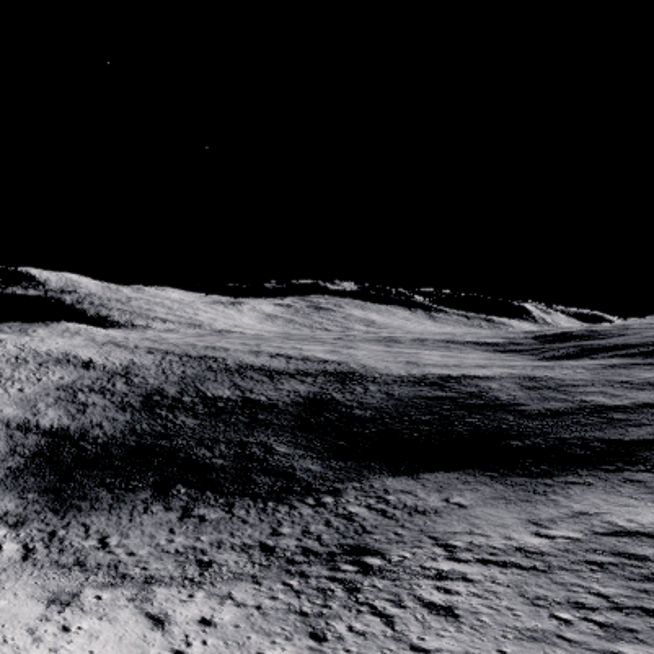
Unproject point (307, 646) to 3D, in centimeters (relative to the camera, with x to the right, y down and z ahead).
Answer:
(-64, 1049, 1575)

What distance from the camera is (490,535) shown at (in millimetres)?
26140

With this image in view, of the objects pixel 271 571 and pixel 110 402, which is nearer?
pixel 271 571

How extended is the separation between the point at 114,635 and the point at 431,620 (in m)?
11.5

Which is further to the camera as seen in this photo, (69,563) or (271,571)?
(69,563)

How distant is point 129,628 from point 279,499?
19.9 meters

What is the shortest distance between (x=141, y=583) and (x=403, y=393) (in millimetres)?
49243

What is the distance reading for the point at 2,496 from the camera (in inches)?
1626

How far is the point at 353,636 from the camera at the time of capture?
16.3 meters

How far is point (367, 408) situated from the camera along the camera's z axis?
204 ft

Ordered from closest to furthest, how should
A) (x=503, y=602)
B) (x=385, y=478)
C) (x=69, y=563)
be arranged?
(x=503, y=602), (x=69, y=563), (x=385, y=478)

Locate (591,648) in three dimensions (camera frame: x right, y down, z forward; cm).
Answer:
(768, 942, 1427)

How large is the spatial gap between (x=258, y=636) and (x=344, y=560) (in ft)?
28.7

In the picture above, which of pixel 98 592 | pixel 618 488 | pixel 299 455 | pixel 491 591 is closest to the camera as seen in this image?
pixel 491 591

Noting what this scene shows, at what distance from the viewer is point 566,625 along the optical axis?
15813 millimetres

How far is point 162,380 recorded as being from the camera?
7769cm

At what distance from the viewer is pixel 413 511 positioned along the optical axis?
32.2 meters

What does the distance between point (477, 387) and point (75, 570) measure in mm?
55781

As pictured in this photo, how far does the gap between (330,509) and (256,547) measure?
738 centimetres

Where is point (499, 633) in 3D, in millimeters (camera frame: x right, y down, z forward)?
(5517, 9868, 15646)

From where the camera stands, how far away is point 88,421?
58.9 m

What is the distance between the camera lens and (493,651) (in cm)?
1447

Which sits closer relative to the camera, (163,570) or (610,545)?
(610,545)
